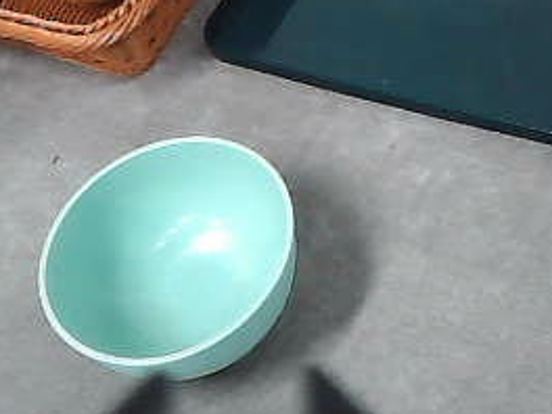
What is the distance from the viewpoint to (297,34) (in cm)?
54.2

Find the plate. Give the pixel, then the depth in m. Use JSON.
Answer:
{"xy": [477, 9], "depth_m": 0.515}

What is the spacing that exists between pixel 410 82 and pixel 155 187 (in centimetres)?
14.8

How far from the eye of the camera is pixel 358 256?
1.483 feet

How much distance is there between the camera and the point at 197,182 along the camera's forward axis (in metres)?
0.451

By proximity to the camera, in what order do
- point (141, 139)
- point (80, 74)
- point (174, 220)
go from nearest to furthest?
point (174, 220) → point (141, 139) → point (80, 74)

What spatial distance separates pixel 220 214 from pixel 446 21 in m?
0.170

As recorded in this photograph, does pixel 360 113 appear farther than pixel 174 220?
Yes

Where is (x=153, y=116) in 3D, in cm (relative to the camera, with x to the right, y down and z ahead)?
(-7.1, -5.3, 54.1)

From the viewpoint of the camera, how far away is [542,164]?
1.486 ft

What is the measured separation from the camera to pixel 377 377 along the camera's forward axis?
1.359 feet

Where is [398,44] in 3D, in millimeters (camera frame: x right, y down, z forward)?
(67, -89, 516)

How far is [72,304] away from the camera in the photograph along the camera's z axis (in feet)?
1.393

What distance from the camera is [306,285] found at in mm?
451

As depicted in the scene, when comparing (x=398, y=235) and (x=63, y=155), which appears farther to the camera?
(x=63, y=155)

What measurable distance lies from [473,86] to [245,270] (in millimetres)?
151

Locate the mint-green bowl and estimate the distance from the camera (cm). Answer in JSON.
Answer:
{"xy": [172, 254], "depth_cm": 46.4}

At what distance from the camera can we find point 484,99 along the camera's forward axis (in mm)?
479

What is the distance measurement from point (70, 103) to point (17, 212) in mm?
79
